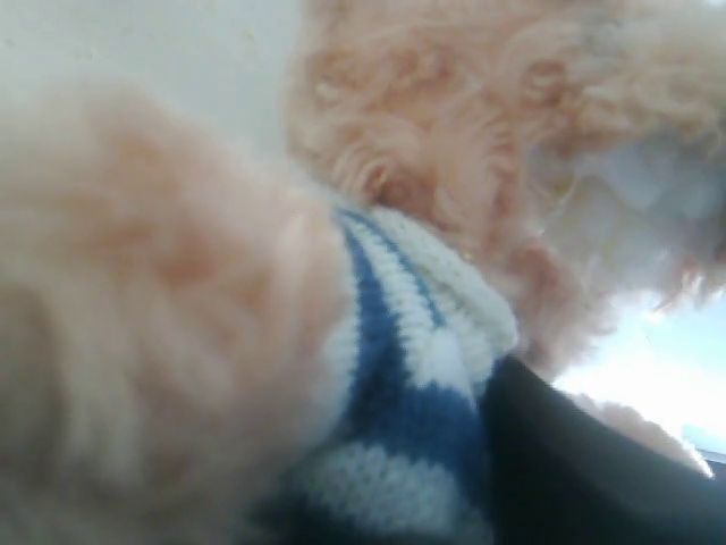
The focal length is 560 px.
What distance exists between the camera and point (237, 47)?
26.5 centimetres

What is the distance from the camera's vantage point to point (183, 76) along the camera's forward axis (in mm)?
241

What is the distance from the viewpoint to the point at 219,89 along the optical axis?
0.256 m

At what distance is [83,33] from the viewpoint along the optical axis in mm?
205

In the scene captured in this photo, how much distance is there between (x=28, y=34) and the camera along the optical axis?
0.189 metres

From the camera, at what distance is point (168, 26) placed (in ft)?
0.772

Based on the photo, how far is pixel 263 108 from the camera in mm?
278

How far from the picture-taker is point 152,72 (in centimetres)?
22.8

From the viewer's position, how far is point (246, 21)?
10.64 inches
